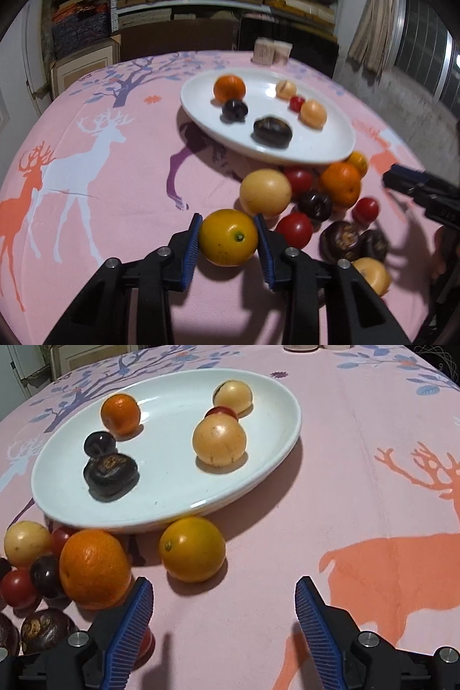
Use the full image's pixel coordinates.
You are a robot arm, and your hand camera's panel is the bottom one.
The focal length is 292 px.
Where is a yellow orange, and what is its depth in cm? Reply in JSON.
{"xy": [192, 548], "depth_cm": 15.0}
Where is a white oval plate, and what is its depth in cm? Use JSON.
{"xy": [175, 498], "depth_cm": 21.5}
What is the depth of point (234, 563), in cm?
17.6
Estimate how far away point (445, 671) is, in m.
0.054
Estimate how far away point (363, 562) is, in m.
0.159
